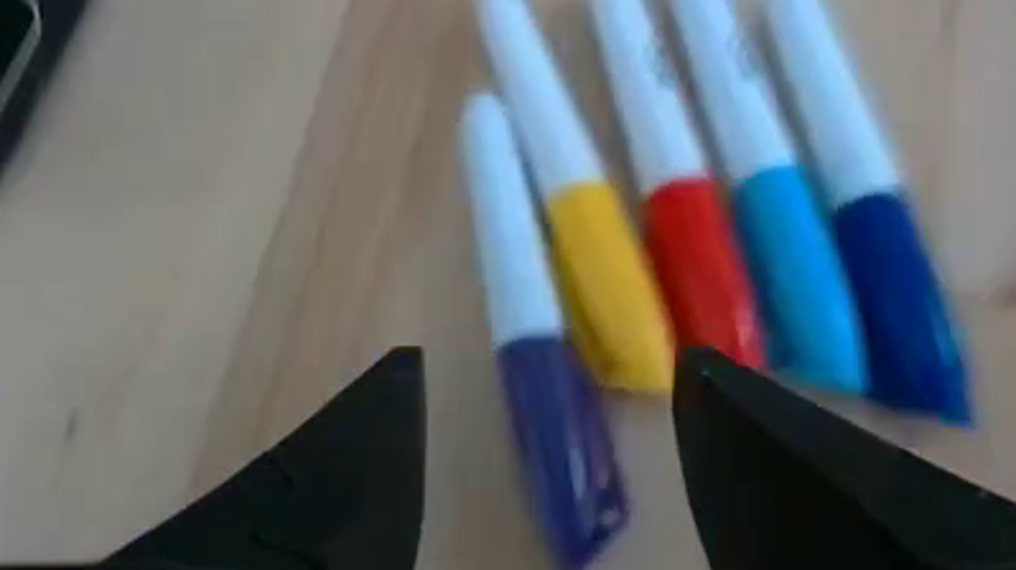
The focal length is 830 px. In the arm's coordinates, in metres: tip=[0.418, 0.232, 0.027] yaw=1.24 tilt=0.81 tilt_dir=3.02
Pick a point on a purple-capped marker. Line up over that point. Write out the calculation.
Purple-capped marker: pixel (561, 433)
Where the gripper would land: (582, 428)
Offset right in the picture ≈ -0.003 m
Offset up in the picture ≈ -0.001 m
Picture right, in the arm's axes = (cos(yaw), sin(yaw)) = (cos(1.24), sin(1.24)) = (0.325, 0.946)
Picture up, in the arm's axes = (-sin(yaw), cos(yaw)) = (-0.946, 0.325)
Move = offset right · picture right + offset up · picture up = -0.003 · (0.325, 0.946) + (-0.001) · (-0.946, 0.325) = (0.000, -0.003) m
New position = tip + move = (0.418, 0.232) + (0.000, -0.003) = (0.418, 0.229) m
Distance to move = √(0.000² + (-0.003)²) = 0.003 m
Already lined up (within 0.02 m)? 0.003 < 0.02, so yes
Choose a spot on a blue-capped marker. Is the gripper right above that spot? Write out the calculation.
Blue-capped marker: pixel (912, 352)
Where the gripper would land: (582, 428)
Offset right in the picture ≈ 0.051 m
Offset up in the picture ≈ 0.010 m
Picture right, in the arm's axes = (cos(yaw), sin(yaw)) = (cos(1.24), sin(1.24)) = (0.325, 0.946)
Picture up, in the arm's axes = (-sin(yaw), cos(yaw)) = (-0.946, 0.325)
Move = offset right · picture right + offset up · picture up = 0.051 · (0.325, 0.946) + 0.010 · (-0.946, 0.325) = (0.007, 0.051) m
New position = tip + move = (0.418, 0.232) + (0.007, 0.051) = (0.425, 0.283) m
Distance to move = √(0.007² + 0.051²) = 0.051 m
Lined up (within 0.02 m)? 0.051 ≥ 0.02, so no
